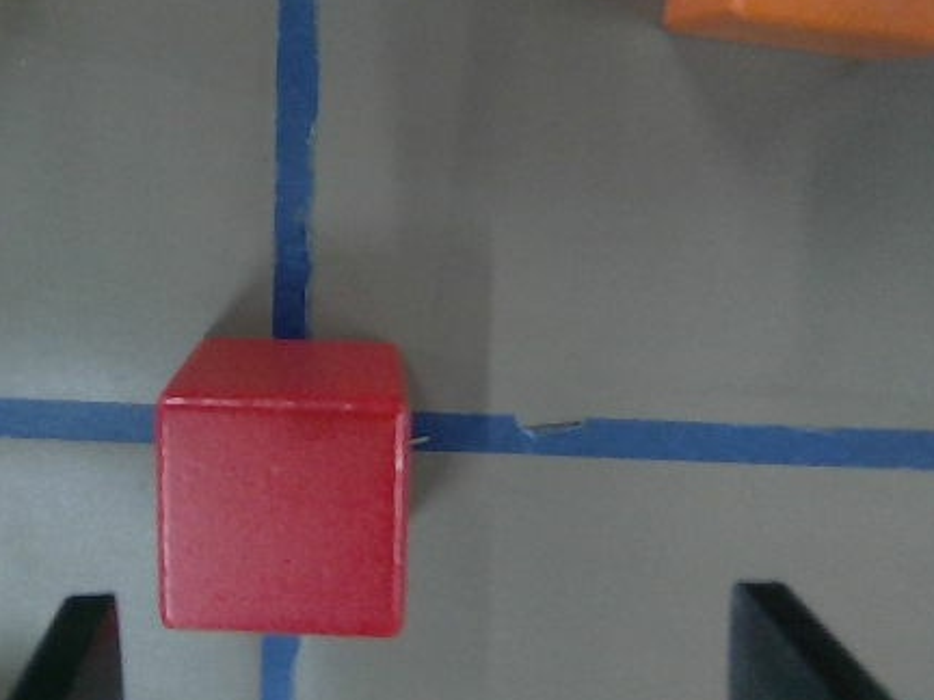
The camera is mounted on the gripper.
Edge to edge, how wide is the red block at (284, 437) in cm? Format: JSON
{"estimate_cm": 4.9}
